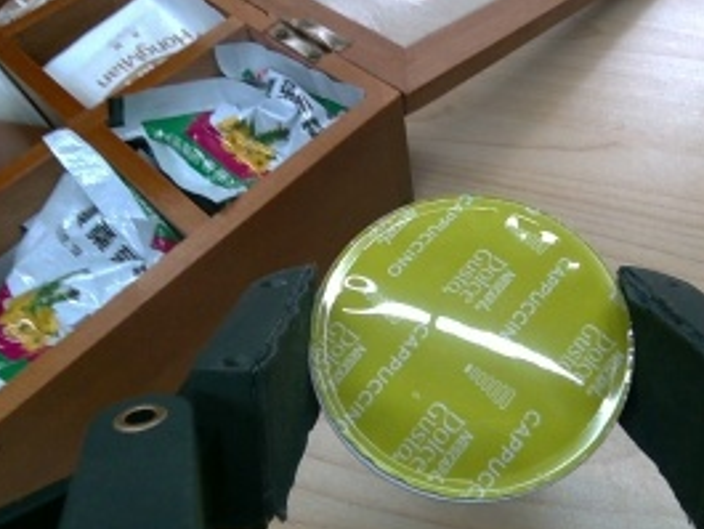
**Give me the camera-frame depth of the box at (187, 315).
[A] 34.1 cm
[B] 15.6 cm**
B

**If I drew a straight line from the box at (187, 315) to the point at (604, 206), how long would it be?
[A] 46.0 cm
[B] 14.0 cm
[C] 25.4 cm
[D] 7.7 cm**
B

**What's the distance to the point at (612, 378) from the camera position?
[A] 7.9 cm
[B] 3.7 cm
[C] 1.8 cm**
A

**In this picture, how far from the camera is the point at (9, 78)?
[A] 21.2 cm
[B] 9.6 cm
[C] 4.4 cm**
A

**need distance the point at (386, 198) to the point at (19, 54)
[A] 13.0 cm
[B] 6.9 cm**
A

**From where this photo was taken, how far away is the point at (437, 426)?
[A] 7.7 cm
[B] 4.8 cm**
A

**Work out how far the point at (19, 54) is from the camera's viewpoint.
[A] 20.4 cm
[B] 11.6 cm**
A

